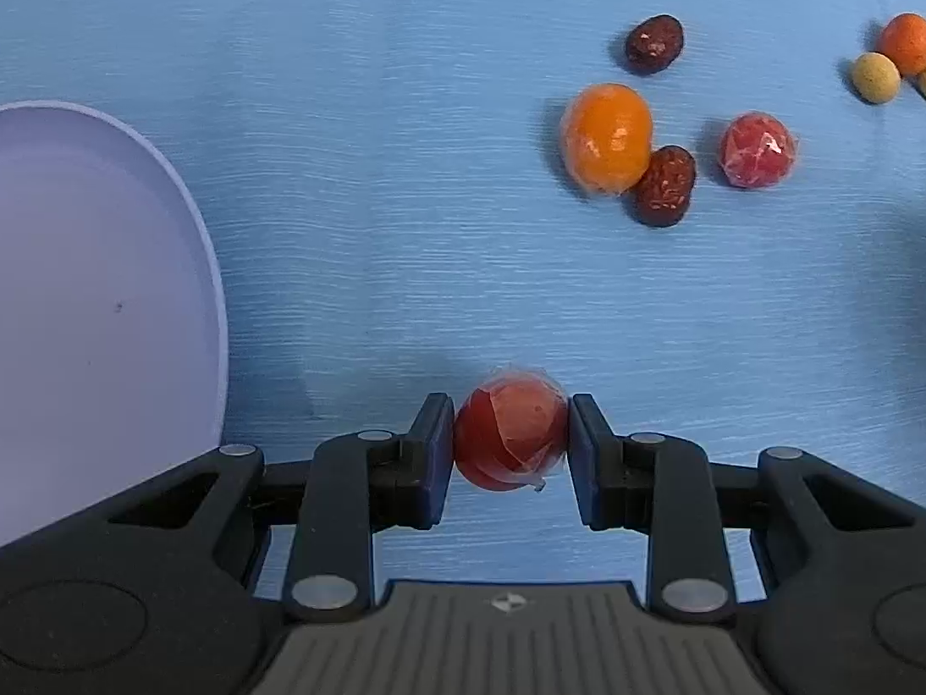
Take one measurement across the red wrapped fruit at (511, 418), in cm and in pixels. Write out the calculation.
Real span ~ 2.8 cm
Opposite edges: (511, 372), (511, 489)
Span in pixels = 489 - 372 = 117 px
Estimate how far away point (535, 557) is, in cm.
18.3
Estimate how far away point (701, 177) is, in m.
0.249
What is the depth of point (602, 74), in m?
0.261
